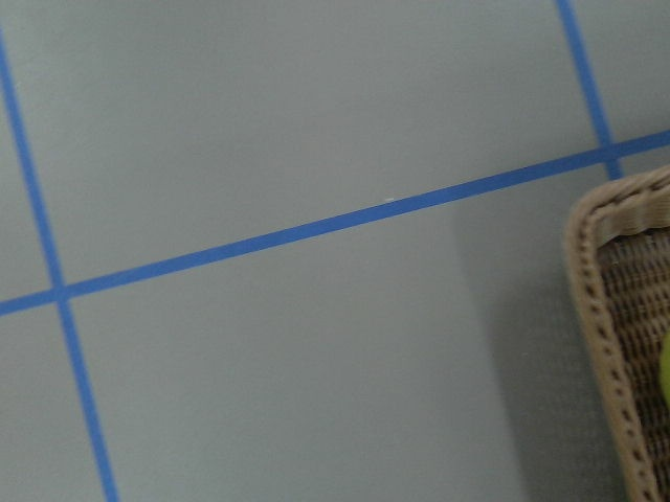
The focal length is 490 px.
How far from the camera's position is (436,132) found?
34.0cm

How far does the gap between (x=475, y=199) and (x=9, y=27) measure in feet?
1.188

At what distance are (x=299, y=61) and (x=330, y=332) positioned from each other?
0.635ft

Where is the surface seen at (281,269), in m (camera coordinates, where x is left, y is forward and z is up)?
(0.038, 0.345, -0.012)

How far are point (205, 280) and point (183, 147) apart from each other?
0.097 m

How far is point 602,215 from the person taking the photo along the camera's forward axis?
0.271 meters

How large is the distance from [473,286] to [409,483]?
0.145 meters

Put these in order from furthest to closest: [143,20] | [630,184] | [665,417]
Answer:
[143,20], [665,417], [630,184]

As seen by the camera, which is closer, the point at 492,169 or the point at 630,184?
the point at 630,184

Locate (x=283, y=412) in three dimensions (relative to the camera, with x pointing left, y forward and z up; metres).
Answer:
(0.037, 0.345, -0.113)

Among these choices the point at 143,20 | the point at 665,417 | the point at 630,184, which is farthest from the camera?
the point at 143,20

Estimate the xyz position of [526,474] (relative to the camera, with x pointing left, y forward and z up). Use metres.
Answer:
(-0.130, 0.331, -0.151)

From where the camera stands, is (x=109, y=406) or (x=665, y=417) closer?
(x=665, y=417)

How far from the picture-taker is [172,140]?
34.9cm

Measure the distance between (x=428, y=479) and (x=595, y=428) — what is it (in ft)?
0.386

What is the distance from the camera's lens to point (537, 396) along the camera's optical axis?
1.083 feet

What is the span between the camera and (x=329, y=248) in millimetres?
344

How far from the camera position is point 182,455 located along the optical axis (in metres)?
0.349

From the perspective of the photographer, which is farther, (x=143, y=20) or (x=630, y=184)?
(x=143, y=20)

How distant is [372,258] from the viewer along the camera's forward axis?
34.2 cm

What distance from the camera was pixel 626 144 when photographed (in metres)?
0.334

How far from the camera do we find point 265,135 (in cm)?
34.6

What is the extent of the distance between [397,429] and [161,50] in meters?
0.318
